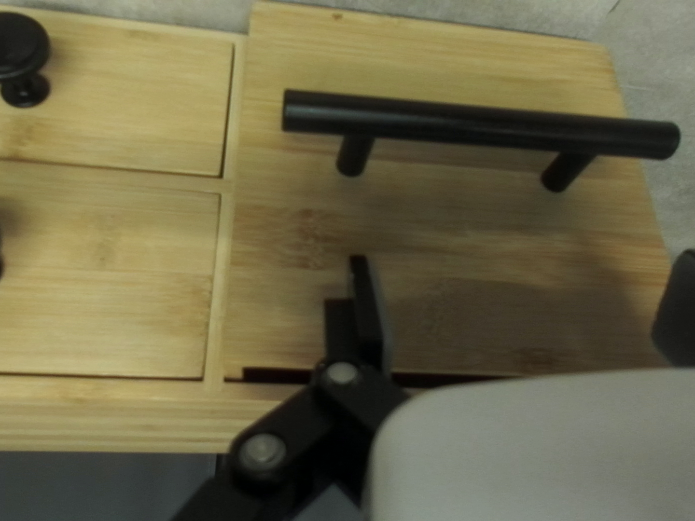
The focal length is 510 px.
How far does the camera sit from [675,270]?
6.01 inches

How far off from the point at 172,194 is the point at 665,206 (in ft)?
1.145

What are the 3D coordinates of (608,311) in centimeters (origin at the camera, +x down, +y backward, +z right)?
(1.7, -18.0, 8.9)

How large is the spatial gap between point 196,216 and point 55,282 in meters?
0.051

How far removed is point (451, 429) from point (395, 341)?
0.084 metres

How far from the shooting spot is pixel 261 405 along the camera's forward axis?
16.9 cm

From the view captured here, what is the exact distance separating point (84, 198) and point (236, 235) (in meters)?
0.059

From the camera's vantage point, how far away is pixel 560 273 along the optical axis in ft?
0.602

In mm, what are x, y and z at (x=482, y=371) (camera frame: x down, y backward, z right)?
(35, -163, 42)

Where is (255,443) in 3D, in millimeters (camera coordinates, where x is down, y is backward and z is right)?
(35, -98, -17)

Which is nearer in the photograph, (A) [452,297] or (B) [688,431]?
(B) [688,431]

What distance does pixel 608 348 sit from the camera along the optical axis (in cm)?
17.4

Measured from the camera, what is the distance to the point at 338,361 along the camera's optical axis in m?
0.113

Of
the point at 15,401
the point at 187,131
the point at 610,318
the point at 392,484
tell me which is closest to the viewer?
the point at 392,484

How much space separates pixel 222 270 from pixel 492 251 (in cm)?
9.4

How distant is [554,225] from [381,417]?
12.4 cm

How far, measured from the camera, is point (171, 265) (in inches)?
6.97

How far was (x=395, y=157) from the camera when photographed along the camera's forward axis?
19.2 cm

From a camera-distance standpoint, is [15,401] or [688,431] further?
[15,401]

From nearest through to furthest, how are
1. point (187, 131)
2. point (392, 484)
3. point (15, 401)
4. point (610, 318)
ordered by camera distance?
point (392, 484) → point (15, 401) → point (610, 318) → point (187, 131)

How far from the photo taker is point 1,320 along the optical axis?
0.522 feet

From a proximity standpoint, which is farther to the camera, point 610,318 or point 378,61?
point 378,61

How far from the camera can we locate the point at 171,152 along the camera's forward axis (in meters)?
0.196
